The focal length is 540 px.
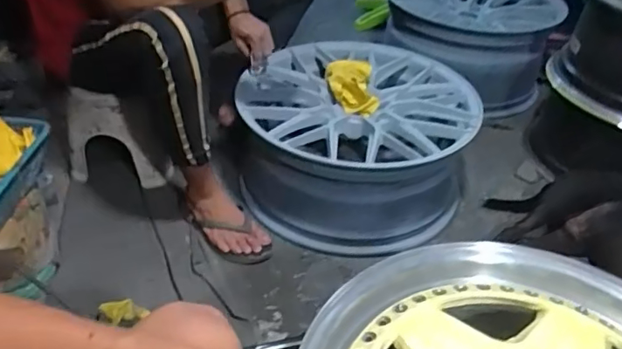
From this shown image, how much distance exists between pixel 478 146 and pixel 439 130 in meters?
0.405

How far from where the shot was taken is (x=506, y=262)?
26.43 inches

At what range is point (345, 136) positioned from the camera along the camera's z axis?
3.807ft

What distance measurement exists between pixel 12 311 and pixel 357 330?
0.381 metres

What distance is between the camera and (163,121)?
1.201 m

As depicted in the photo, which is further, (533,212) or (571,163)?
(571,163)

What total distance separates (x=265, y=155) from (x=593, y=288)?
702 mm

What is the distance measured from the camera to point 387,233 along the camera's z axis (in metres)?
1.166

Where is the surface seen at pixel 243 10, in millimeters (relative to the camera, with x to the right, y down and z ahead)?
(-160, -388, 1272)

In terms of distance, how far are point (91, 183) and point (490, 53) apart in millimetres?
1161

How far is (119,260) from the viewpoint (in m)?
1.112

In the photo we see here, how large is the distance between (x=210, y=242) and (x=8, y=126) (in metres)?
0.451

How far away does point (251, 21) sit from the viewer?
126.5 cm

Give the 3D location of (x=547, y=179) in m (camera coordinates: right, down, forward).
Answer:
(0.615, 0.013, 1.404)

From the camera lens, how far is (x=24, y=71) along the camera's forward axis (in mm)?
1564

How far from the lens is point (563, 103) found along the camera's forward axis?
4.806 ft

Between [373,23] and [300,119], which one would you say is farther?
[373,23]

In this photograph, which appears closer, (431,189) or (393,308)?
(393,308)

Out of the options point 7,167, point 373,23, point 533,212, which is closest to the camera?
point 7,167

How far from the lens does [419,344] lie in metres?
0.583

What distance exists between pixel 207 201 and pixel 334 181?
300 mm

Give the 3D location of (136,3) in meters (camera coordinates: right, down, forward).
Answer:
(-0.311, -0.306, 0.962)

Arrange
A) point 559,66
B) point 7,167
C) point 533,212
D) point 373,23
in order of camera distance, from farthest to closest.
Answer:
point 373,23
point 559,66
point 533,212
point 7,167
